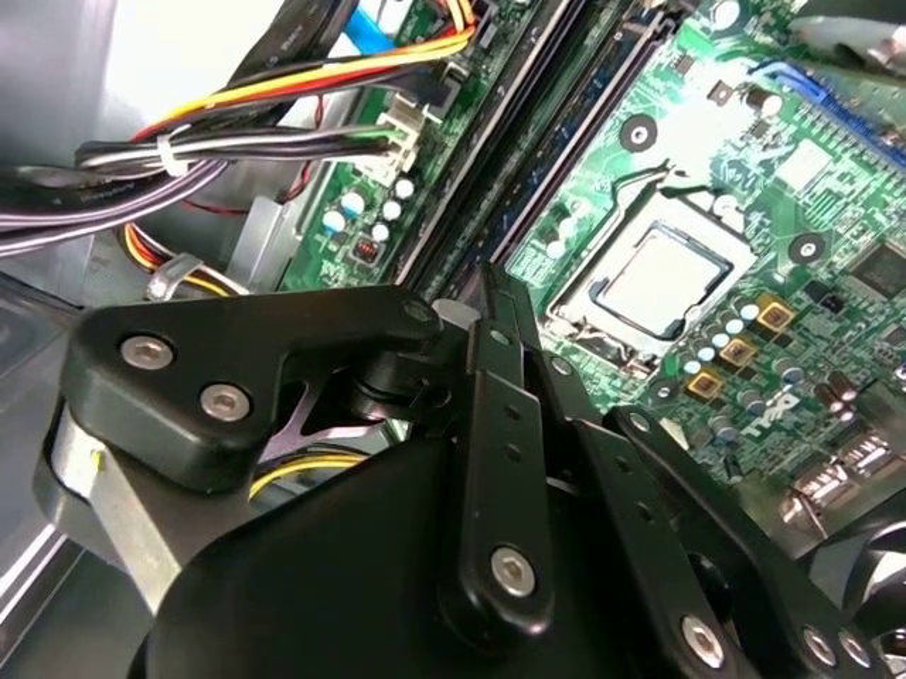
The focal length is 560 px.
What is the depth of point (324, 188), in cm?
19.9
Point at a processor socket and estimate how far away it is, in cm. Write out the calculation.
Position in the image: (666, 262)
Opposite edges: (611, 342), (702, 209)
Span in pixels = √((702 − 611)² + (342 − 209)²) = 161 px
True span ≈ 5.8 cm
Depth = focal length × true span / span in pixels = 560 × 5.8 / 161 = 20.2 cm
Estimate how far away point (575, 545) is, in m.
0.08
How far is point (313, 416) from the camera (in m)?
0.11
